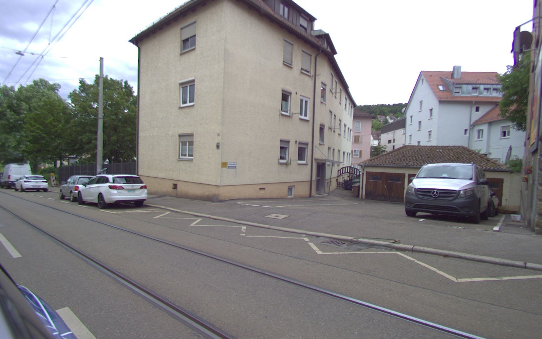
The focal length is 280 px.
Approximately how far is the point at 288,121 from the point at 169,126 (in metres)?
6.88

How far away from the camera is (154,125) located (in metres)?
17.0

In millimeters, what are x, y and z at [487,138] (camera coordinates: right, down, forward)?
(25250, -3409, 32286)

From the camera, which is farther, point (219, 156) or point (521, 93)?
point (521, 93)

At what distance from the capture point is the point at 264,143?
49.7 ft

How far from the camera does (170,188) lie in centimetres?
1586

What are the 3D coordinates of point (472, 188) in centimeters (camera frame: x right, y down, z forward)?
(565, 53, 774)

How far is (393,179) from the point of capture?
815 inches

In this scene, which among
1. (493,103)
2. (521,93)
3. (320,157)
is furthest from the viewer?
(493,103)

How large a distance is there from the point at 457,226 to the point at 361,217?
2.43m

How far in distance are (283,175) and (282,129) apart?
257cm

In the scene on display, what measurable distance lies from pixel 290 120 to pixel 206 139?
18.5 ft

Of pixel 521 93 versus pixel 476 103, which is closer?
pixel 521 93

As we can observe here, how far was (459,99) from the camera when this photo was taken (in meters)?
34.7

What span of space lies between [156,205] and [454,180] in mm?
11320

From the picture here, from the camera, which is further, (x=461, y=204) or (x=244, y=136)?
(x=244, y=136)

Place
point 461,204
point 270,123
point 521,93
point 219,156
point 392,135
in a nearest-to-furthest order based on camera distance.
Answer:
point 461,204
point 219,156
point 270,123
point 521,93
point 392,135

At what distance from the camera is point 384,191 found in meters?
19.9

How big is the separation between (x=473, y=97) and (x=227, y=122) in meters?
35.5

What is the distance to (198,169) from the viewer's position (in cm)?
1405

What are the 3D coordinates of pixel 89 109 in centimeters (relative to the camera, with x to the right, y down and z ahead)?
(-2110, -678, 3345)

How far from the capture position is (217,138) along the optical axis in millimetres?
13050

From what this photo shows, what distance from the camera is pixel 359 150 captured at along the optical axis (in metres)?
56.1
